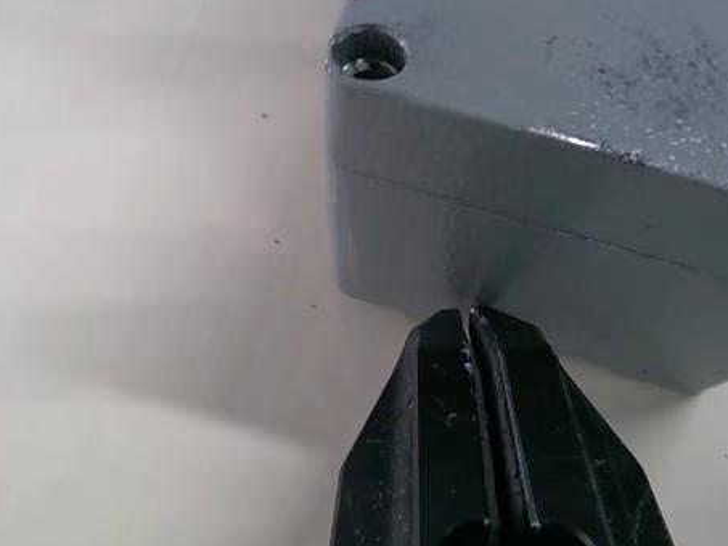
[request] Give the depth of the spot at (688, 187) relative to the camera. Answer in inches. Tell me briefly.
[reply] From the lens, the spot at (688, 187) is about 2.5 inches away.
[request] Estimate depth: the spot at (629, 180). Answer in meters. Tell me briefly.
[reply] Looking through the camera, the spot at (629, 180) is about 0.065 meters away.
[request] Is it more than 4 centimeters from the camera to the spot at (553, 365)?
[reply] yes
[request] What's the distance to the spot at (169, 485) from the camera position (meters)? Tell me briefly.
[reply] In this image, the depth of the spot at (169, 485) is roughly 0.100 meters.
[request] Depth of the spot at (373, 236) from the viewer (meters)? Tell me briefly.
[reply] The spot at (373, 236) appears at a camera distance of 0.087 meters.
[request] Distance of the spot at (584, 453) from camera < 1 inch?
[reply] no
